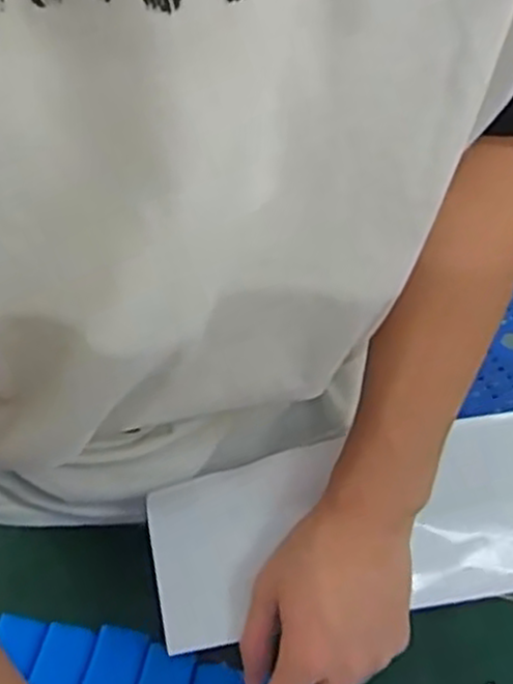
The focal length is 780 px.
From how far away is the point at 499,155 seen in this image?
0.357 m

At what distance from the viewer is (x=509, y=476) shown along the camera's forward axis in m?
0.507

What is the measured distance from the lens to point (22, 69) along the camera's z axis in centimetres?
21.1

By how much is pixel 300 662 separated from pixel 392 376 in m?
0.157

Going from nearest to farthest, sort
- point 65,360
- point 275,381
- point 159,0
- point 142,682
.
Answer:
1. point 159,0
2. point 65,360
3. point 275,381
4. point 142,682

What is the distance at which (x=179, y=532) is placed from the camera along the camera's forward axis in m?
0.475

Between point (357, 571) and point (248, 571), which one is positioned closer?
point (357, 571)

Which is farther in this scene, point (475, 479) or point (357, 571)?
point (475, 479)

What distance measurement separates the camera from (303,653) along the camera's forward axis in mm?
413

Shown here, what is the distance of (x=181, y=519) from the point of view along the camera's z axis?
47.5cm

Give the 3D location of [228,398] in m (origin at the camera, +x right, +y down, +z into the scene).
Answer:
(-0.014, 0.029, 0.404)

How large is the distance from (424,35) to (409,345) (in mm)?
180

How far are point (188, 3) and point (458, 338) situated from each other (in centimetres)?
25.3

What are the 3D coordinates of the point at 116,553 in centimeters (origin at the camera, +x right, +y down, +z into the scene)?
(-10.4, 15.8, 59.1)

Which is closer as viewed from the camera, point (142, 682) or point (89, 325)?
point (89, 325)

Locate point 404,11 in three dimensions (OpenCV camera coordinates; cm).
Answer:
(4.8, -10.6, 24.5)

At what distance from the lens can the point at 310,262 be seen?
0.332 meters

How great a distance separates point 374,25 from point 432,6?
0.063 feet

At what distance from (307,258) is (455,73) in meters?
0.099

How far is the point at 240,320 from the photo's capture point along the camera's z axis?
35.5 centimetres

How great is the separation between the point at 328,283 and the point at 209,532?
0.207 metres

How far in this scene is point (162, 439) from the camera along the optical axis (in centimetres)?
45.1

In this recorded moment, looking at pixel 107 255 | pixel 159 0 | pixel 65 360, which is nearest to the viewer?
pixel 159 0
